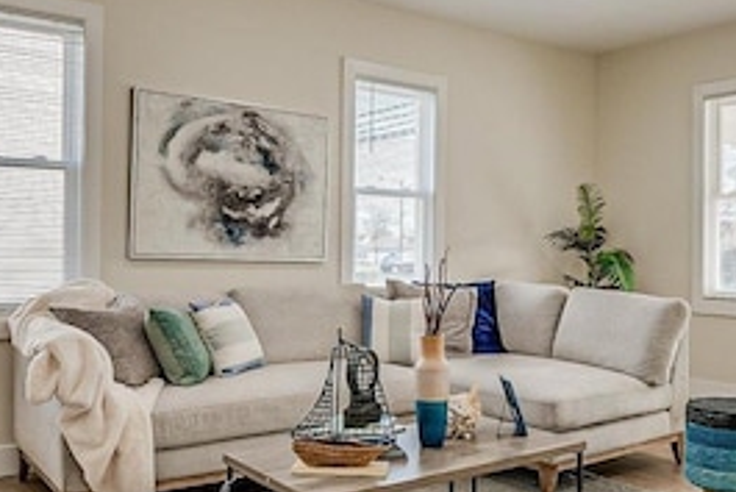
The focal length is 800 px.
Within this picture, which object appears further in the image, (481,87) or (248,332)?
(481,87)

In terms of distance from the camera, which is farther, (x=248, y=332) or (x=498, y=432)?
(x=248, y=332)

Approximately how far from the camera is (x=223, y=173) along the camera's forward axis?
179 inches

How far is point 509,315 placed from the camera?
186 inches

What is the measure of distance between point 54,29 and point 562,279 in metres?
3.97

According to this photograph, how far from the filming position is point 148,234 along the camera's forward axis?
433cm

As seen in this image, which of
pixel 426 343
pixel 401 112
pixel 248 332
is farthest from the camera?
pixel 401 112

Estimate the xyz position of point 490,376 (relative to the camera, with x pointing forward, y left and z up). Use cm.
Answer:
(392, -62, -64)

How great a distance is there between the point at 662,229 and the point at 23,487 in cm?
445

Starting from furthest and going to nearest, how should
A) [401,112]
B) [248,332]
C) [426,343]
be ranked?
1. [401,112]
2. [248,332]
3. [426,343]

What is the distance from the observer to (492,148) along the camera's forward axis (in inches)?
227

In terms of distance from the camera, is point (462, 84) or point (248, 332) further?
point (462, 84)

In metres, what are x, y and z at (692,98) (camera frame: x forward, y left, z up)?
(5.60, -2.37, 1.07)

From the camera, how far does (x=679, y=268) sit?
226 inches

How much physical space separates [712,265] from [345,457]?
4.16 meters

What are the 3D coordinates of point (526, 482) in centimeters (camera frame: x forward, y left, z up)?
(372, -76, -111)

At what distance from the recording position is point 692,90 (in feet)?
18.4

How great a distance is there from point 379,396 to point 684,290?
12.7 ft

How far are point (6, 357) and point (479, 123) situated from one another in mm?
3326

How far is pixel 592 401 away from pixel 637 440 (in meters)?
0.40

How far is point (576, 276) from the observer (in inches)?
248

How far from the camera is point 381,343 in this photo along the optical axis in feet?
14.3

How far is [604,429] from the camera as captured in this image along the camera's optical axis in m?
3.68
